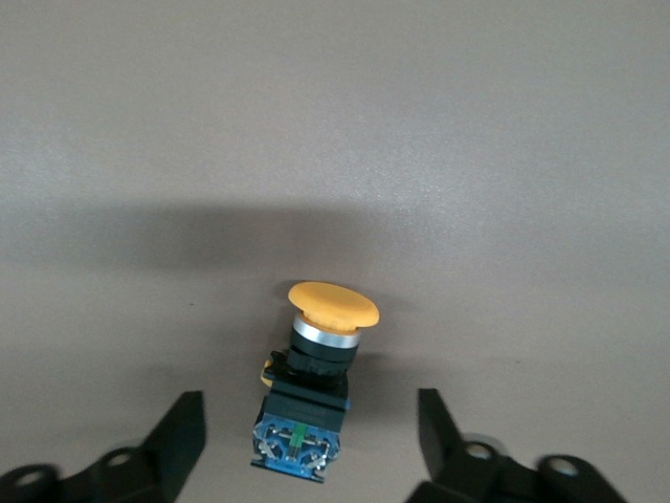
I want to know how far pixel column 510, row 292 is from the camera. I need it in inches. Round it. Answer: Approx. 7 in
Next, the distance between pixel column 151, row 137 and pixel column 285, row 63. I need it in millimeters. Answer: Approx. 67 mm
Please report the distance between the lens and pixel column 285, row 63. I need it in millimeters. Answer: Approx. 176 mm
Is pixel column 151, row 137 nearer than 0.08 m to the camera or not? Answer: No
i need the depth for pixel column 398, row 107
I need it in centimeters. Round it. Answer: Approx. 18 cm
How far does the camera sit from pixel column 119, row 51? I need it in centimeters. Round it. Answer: Approx. 17 cm
